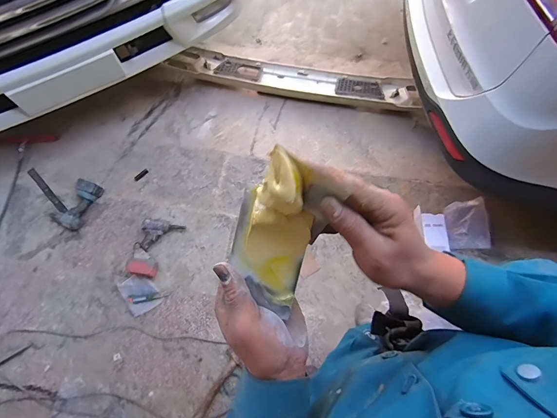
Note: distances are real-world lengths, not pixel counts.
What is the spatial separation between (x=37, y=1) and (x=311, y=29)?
1.533m

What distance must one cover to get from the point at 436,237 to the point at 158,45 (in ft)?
4.928

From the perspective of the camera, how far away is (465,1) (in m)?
1.048

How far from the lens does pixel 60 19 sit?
4.167 ft

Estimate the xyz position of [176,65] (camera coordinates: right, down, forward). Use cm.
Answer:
(-58.7, -82.4, 193.0)

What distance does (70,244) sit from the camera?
62.87 inches

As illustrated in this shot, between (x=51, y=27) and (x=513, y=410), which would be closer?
(x=513, y=410)

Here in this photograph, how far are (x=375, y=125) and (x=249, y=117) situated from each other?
685 mm

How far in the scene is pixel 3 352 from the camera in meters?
1.480

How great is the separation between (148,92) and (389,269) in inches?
78.49

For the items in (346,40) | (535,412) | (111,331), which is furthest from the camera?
(346,40)

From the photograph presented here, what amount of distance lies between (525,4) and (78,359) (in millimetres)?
1957

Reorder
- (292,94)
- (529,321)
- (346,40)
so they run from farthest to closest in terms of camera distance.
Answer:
(346,40) > (292,94) > (529,321)

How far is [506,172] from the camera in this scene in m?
1.058

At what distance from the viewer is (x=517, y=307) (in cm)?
33.4

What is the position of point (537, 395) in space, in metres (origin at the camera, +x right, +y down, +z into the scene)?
(0.180, 0.130, 0.234)

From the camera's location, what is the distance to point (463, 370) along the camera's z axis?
0.276m

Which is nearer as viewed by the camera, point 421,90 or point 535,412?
point 535,412

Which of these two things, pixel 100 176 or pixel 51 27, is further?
pixel 100 176

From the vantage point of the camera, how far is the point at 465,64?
1067 millimetres

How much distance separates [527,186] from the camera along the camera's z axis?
1.097m

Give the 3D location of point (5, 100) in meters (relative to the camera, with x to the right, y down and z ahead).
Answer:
(-1.109, -0.440, 1.361)

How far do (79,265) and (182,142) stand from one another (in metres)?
0.768
